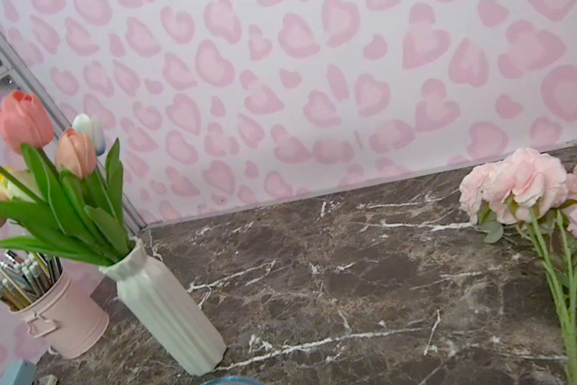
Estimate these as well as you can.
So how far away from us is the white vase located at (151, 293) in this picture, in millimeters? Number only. 500
